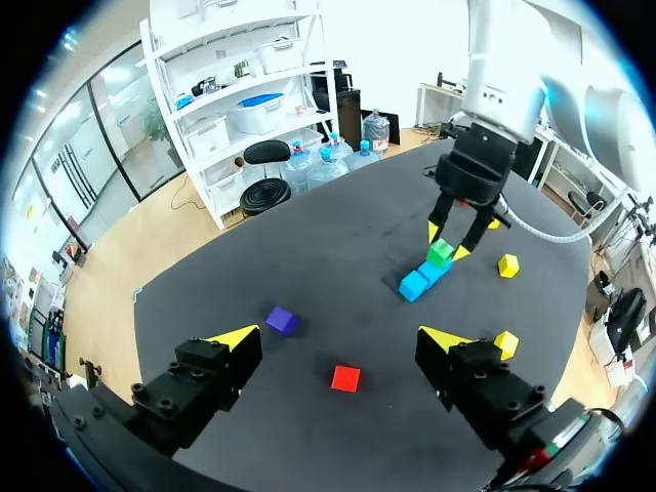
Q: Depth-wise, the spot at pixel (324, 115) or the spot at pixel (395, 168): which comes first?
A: the spot at pixel (395, 168)
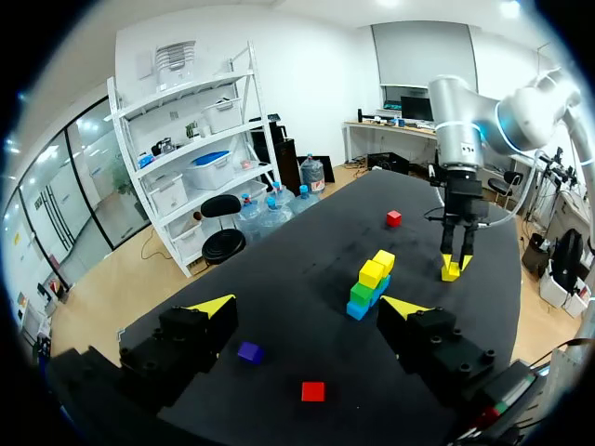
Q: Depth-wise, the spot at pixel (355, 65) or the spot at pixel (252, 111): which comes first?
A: the spot at pixel (252, 111)
